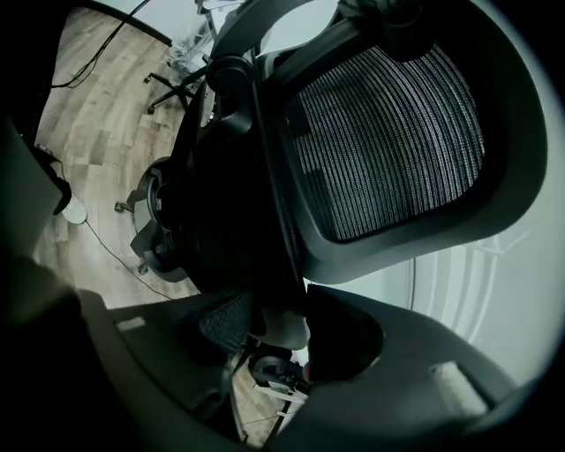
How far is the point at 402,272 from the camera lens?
1.014 m

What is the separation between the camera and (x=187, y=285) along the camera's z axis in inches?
31.12
